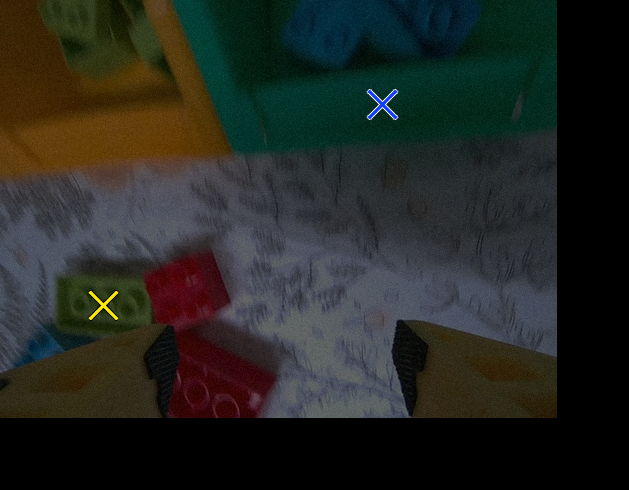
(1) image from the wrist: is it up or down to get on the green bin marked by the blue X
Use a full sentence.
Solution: In this camera frame, the fingers aim at the green bin marked by the blue X once they move up.
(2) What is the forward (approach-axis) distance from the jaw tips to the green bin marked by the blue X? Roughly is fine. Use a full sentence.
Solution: The remaining forward travel before the fingers are even with the green bin marked by the blue X is 6 cm.
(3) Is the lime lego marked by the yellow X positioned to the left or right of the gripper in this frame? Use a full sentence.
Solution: To reach the lime lego marked by the yellow X, the hand has to go left.
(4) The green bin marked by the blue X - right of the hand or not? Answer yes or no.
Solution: yes
